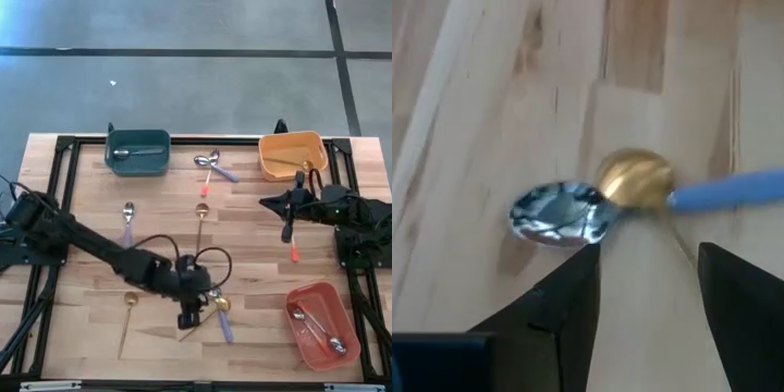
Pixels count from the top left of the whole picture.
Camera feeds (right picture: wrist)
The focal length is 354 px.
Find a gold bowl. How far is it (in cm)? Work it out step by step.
Position in the image: (635, 178)
Opposite edges: (599, 174), (674, 182)
Size in the image = sqrt((674 - 599)^2 + (182 - 174)^2) = 75 px
Real size: about 3.8 cm
Distance = focal length * real size / size in the image = 354 * 3.8 / 75 = 17.9 cm
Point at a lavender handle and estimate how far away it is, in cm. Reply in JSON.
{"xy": [738, 190], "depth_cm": 18.7}
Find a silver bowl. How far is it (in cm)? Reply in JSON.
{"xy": [555, 212], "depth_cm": 16.4}
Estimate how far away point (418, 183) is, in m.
0.17
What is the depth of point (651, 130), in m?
0.20
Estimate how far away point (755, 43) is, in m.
0.23
